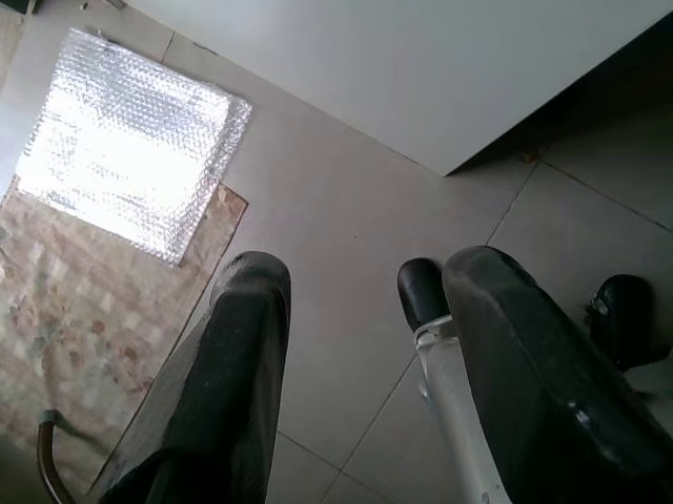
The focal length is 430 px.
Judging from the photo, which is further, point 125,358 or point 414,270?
point 125,358

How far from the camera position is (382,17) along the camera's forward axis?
270 mm

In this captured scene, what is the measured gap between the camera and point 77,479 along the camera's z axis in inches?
31.54

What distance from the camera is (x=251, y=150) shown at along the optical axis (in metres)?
0.678

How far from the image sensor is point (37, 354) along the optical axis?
77.8cm

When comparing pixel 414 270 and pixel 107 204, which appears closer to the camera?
pixel 414 270

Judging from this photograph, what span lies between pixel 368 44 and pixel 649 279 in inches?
22.18

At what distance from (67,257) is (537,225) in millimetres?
780

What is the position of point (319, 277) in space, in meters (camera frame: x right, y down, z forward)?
(-0.035, 0.042, 0.688)

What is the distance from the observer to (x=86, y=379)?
77.1cm

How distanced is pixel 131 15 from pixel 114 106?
147 millimetres

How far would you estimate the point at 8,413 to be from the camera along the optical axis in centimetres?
81.1

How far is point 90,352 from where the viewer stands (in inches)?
29.98

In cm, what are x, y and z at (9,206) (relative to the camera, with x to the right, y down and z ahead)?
(-58.4, -8.0, 74.8)

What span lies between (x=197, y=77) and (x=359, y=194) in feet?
1.045

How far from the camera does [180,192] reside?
2.286ft

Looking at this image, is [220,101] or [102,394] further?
[102,394]
